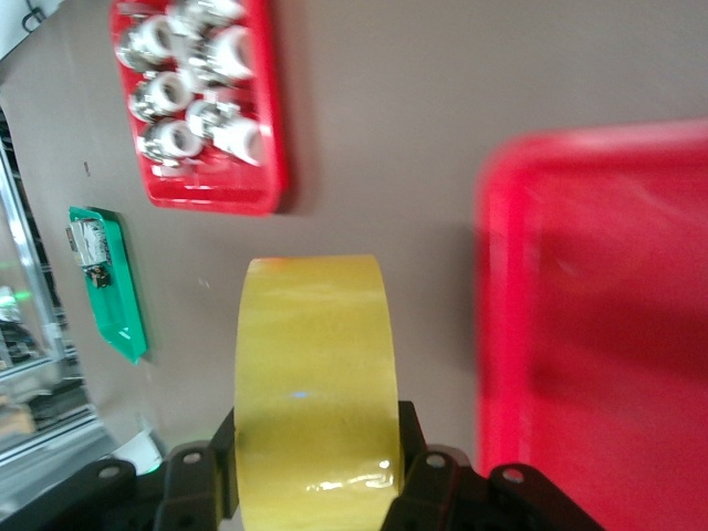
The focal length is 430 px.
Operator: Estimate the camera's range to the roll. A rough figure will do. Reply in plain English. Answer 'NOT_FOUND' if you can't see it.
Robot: The distance between the lens and the roll is 13 cm.
